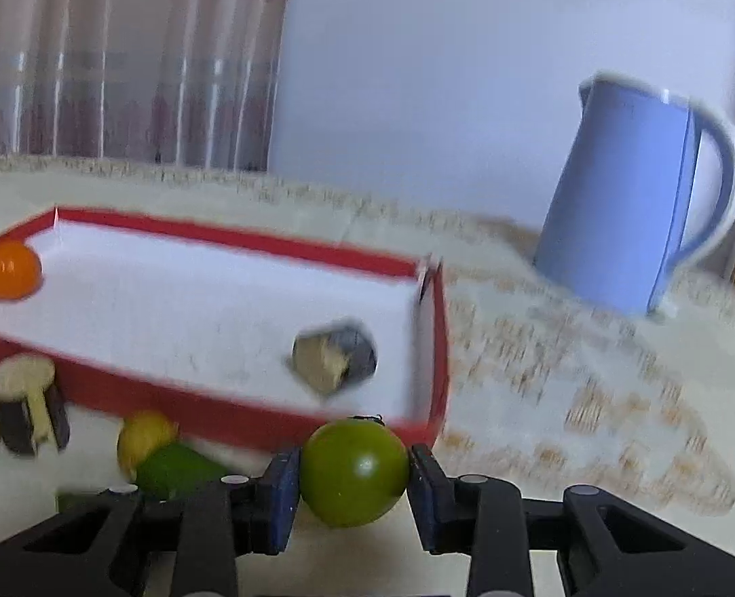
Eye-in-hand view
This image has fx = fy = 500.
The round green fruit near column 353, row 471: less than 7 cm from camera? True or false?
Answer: false
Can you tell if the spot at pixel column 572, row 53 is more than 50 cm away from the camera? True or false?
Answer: true
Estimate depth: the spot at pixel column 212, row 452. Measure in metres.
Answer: 0.207 m
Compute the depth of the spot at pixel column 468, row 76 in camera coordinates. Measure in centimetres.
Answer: 108.0 cm
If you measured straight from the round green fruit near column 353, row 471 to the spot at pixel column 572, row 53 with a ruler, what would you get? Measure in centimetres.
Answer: 109.5 cm
